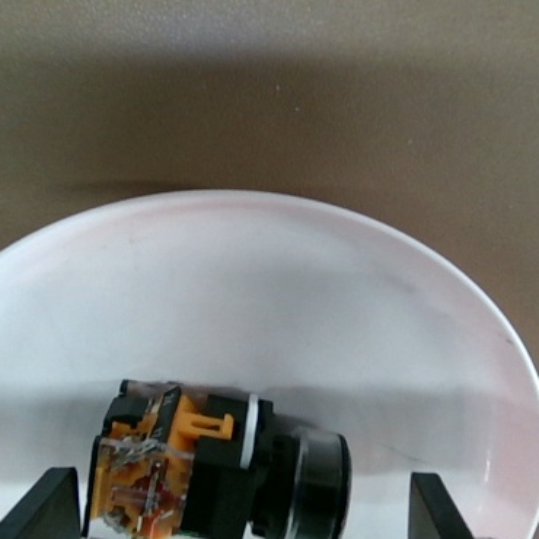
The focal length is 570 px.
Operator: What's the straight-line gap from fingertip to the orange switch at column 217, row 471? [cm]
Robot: The fingertips are 2.8 centimeters from the orange switch at column 217, row 471.
